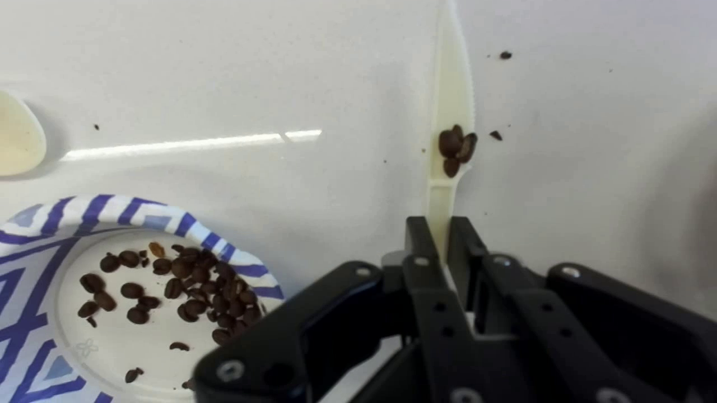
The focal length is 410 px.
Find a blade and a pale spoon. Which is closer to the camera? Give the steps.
Blade: pixel (452, 84), depth ≈ 14.9 cm
Pale spoon: pixel (17, 135), depth ≈ 17.3 cm
Depths: 14.9 < 17.3
Answer: blade
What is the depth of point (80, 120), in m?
0.18
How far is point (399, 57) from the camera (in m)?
0.17
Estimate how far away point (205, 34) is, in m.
0.17
